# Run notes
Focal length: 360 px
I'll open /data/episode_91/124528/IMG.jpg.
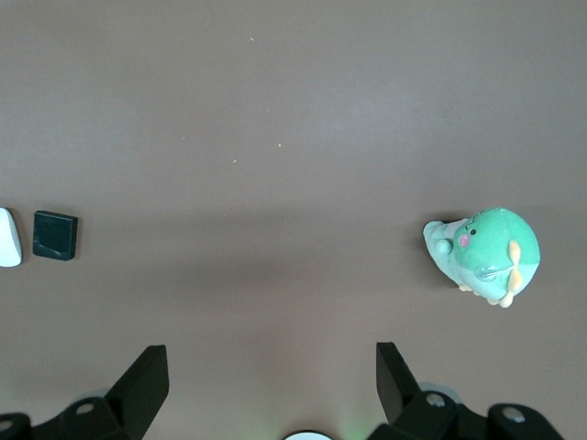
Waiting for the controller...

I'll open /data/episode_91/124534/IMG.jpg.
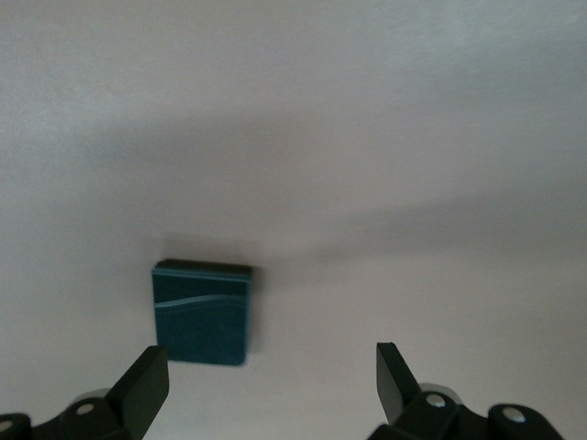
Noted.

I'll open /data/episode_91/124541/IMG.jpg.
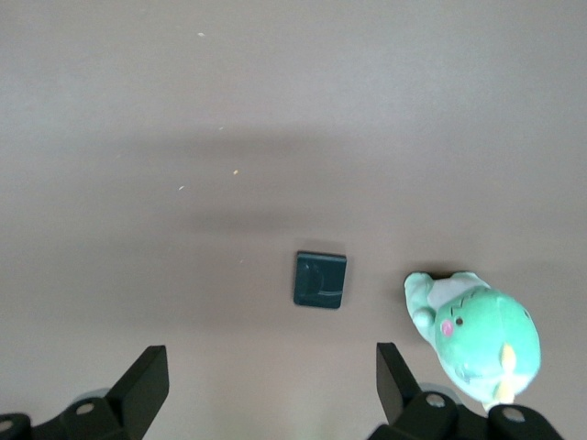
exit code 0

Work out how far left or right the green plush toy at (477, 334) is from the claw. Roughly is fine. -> Lining my fingers up with the green plush toy at (477, 334) takes a sideways move of 0.20 meters to the right.
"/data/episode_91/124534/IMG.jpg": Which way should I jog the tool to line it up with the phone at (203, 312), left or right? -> Horizontally, the phone at (203, 312) is offset from the gripper to the left.
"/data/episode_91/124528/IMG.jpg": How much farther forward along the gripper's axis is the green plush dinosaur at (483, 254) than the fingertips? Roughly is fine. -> Moving straight along its axis, the tool tip reaches the level of the green plush dinosaur at (483, 254) after 0.29 meters.
